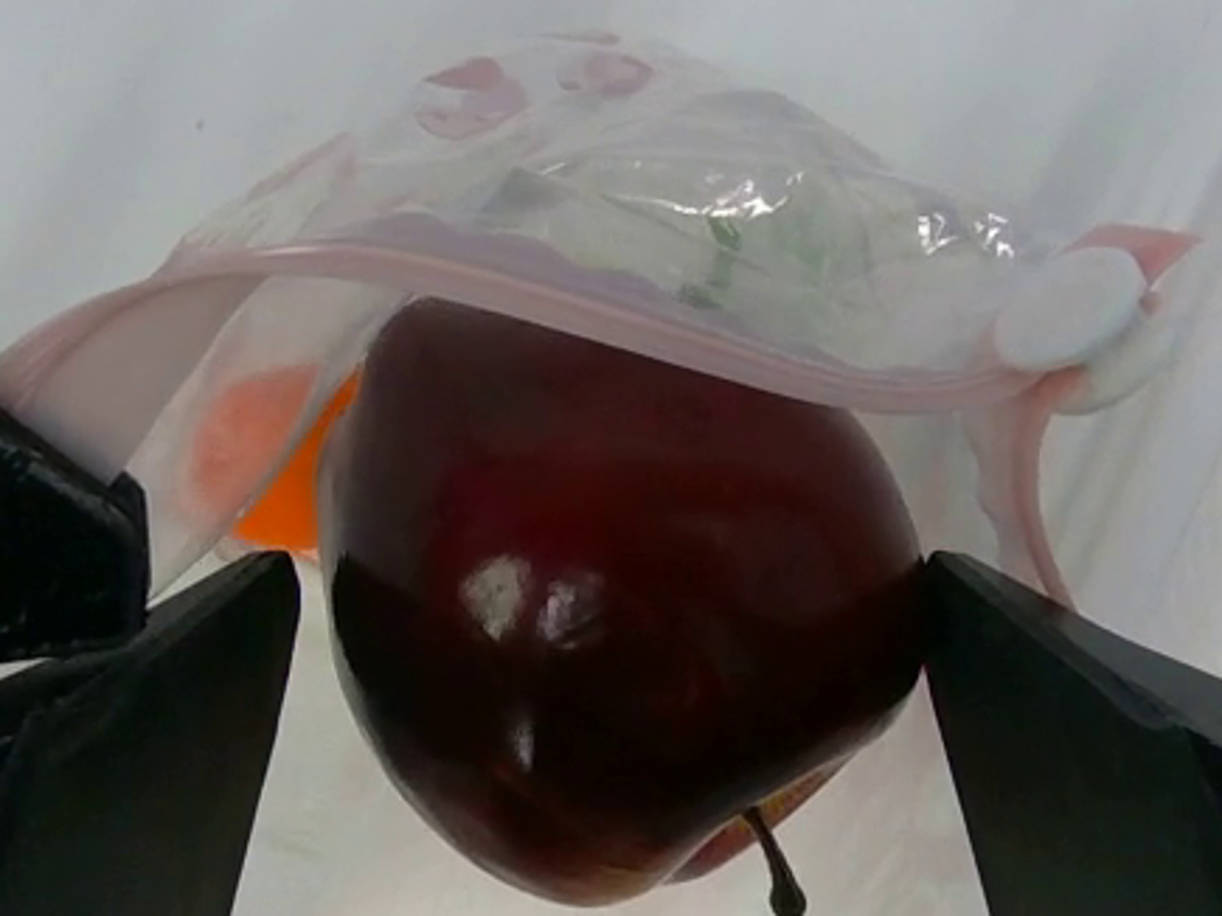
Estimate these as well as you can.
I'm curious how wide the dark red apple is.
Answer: 2.8 inches.
